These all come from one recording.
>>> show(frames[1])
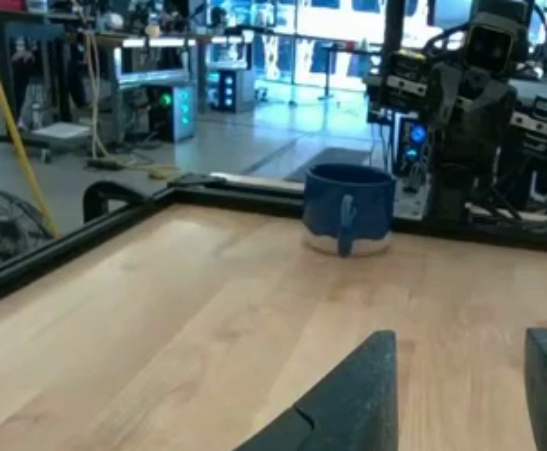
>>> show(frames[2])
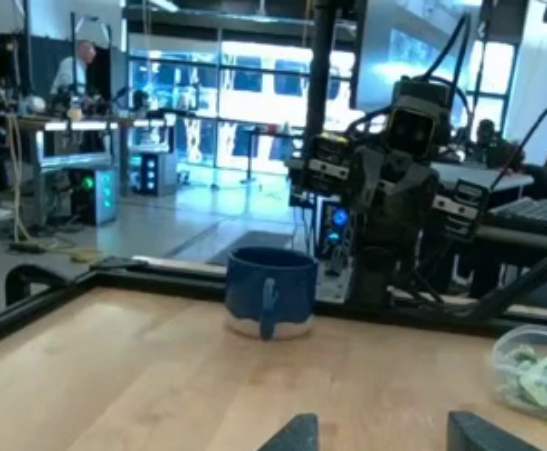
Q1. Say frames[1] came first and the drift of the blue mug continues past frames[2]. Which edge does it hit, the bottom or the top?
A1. the bottom

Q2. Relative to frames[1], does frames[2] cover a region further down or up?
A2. up

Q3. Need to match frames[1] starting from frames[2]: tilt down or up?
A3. down

